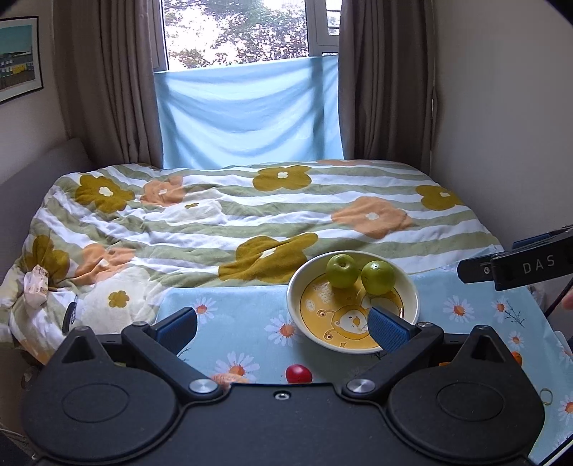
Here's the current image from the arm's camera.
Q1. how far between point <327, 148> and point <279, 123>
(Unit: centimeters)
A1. Close to 34.7 cm.

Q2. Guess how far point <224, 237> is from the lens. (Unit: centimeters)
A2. 89.0 cm or so.

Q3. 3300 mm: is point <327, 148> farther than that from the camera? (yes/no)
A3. no

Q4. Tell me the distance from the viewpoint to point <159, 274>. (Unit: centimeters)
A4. Looks like 75.6 cm.

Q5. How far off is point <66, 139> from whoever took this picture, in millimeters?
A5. Roughly 1139 mm from the viewpoint.

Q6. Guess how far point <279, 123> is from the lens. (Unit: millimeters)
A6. Looks like 1474 mm.

